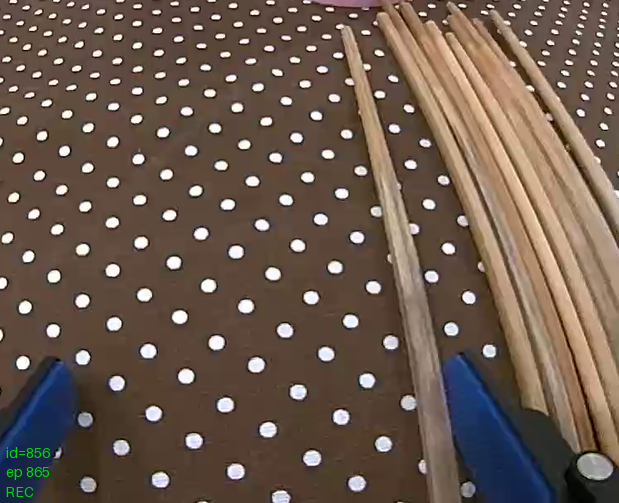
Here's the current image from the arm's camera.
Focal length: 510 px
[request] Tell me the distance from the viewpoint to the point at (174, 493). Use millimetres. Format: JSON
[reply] {"answer_mm": 103}
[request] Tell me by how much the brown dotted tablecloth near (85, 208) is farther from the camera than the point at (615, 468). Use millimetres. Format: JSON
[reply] {"answer_mm": 73}
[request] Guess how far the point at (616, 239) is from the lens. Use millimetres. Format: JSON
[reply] {"answer_mm": 153}
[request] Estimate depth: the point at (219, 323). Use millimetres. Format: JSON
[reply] {"answer_mm": 128}
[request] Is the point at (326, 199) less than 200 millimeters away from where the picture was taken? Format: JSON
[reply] {"answer": true}
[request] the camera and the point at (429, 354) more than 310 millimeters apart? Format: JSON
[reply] {"answer": false}
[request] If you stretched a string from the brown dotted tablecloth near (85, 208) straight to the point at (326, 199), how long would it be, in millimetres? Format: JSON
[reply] {"answer_mm": 73}
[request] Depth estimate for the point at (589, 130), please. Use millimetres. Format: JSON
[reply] {"answer_mm": 181}
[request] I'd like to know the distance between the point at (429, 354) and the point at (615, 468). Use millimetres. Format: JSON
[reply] {"answer_mm": 60}
